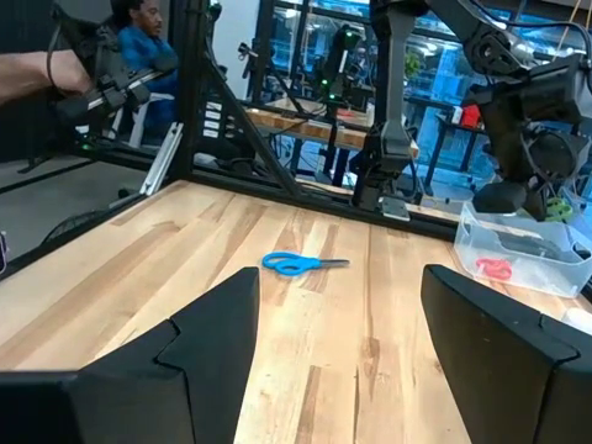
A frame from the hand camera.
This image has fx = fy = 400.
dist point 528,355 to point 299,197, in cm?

roughly 69.5 centimetres

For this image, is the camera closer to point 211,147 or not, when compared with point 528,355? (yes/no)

No.

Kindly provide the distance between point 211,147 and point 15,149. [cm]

277.0 centimetres

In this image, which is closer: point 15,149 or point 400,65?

Point 400,65 is in front.

